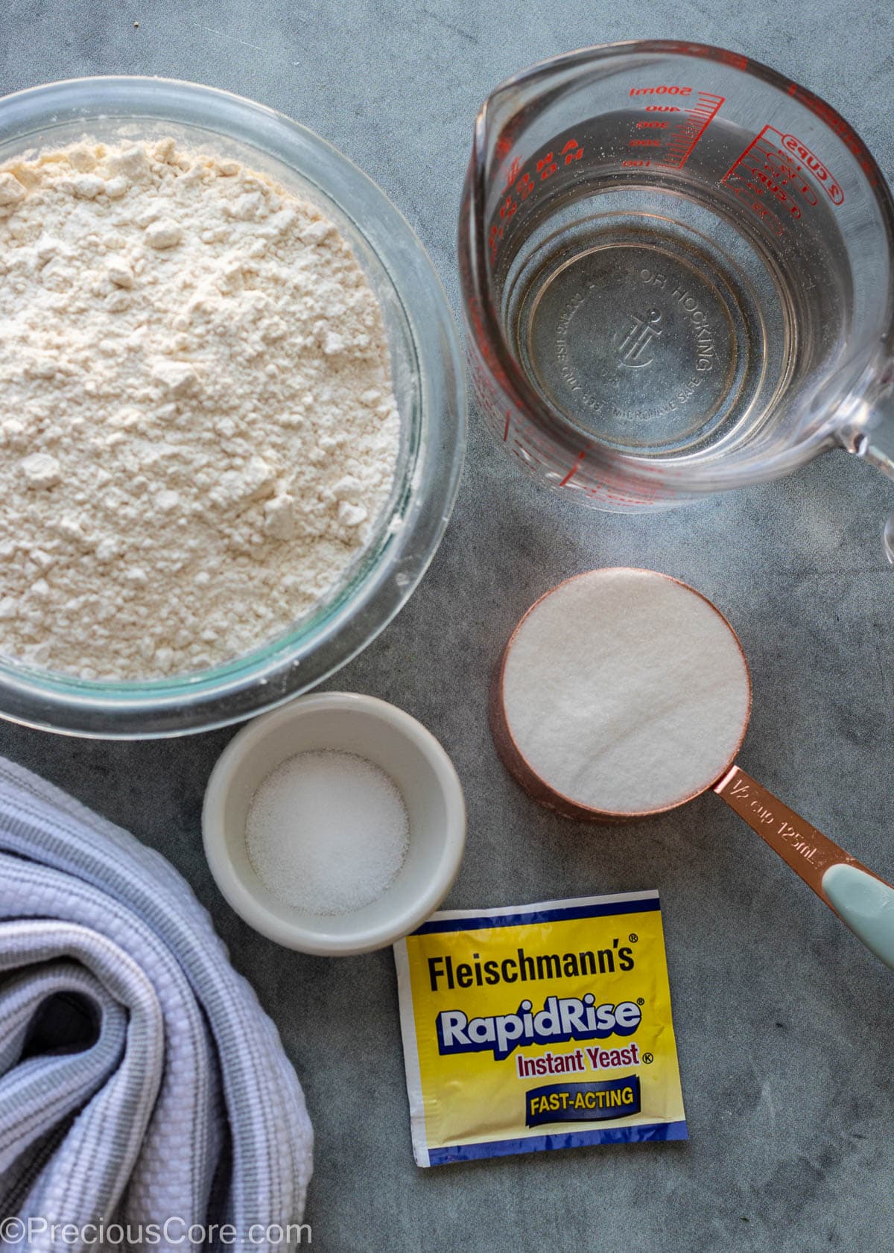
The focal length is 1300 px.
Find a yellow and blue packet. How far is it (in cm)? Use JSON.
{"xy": [539, 1029], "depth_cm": 38.1}
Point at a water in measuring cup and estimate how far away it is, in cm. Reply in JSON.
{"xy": [672, 295], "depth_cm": 38.5}
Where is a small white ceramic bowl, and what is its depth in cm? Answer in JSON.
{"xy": [380, 749], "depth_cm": 36.8}
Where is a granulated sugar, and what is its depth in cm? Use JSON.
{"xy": [626, 690], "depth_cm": 37.3}
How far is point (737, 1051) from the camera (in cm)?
38.9
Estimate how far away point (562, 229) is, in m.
0.38
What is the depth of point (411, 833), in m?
0.37
